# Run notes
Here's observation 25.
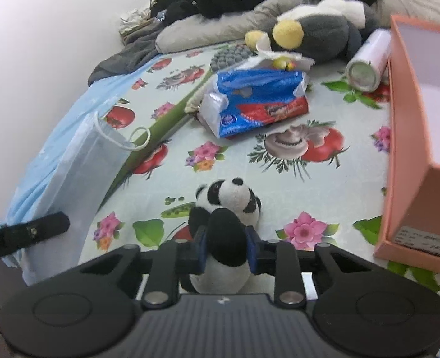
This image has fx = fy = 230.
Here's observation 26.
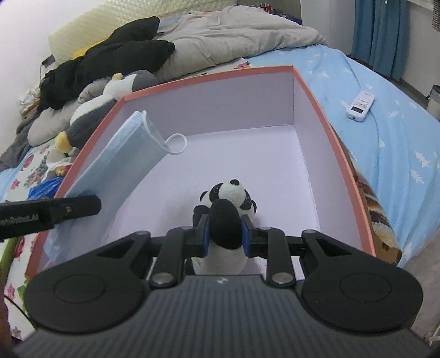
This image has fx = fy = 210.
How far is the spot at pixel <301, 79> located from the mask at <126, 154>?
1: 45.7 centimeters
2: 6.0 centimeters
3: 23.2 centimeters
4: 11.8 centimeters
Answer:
3
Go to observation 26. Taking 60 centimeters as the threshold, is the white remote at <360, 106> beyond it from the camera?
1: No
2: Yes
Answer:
1
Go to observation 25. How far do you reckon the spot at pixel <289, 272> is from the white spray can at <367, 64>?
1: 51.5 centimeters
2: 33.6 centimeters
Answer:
2
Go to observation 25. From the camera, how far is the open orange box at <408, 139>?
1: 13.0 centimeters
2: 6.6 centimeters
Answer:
1
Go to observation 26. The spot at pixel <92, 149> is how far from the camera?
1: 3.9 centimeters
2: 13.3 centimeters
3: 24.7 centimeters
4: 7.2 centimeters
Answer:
3
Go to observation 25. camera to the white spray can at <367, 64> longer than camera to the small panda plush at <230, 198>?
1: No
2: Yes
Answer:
2
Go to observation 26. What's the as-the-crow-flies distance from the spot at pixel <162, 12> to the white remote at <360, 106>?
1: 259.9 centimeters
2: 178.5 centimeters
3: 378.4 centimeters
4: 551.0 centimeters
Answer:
2
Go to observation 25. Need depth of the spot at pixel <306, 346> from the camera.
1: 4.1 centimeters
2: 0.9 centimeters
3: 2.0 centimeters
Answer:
1
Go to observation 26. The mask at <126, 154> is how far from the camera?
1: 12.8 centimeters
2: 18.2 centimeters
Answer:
2
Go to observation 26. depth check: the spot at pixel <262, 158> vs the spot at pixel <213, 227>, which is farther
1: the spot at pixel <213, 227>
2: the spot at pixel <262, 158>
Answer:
2
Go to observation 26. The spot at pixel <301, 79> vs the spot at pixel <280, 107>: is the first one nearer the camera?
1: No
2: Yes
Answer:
2
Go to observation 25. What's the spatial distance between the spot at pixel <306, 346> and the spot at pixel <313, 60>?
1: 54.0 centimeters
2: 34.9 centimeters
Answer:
2
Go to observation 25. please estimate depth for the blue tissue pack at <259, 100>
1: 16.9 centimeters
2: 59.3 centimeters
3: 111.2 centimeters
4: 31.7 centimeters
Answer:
4
